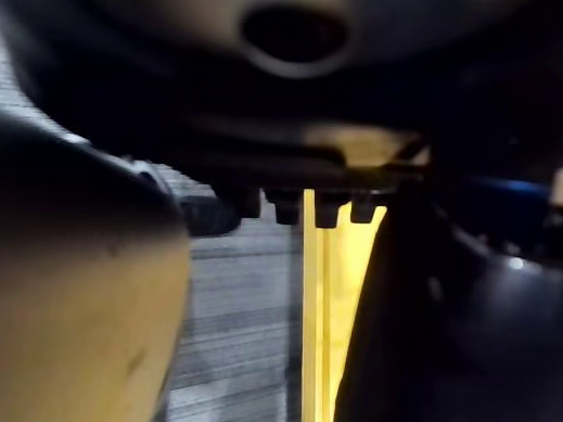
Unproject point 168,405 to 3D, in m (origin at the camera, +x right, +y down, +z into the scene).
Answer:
(-0.195, 0.338, 0.566)

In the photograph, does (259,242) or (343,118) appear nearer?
(343,118)

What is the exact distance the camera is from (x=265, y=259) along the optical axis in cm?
62.0

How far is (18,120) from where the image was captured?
6.7cm

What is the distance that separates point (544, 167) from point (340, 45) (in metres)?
0.043

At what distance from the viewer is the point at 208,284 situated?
586 millimetres

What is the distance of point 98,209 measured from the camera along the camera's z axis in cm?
6.7

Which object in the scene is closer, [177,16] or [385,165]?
[177,16]

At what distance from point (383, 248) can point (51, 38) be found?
0.199 ft

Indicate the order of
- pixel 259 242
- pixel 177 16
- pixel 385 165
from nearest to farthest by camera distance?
pixel 177 16 < pixel 385 165 < pixel 259 242

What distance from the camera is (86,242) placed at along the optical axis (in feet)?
0.207

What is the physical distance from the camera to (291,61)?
0.048 metres

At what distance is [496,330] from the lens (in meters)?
0.044

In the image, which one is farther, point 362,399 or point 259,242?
point 259,242

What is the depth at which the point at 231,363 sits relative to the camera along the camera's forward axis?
0.602m

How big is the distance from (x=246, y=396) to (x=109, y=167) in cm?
65.2

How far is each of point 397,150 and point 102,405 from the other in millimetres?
77

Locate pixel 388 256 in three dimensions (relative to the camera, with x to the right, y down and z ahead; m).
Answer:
(0.020, 0.008, 0.058)

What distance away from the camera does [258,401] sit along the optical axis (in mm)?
623

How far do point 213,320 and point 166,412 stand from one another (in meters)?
0.172

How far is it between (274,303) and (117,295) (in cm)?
58.2

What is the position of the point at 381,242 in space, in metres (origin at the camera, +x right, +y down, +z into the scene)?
(0.020, 0.006, 0.062)

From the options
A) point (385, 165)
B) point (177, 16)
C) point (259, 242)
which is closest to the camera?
point (177, 16)
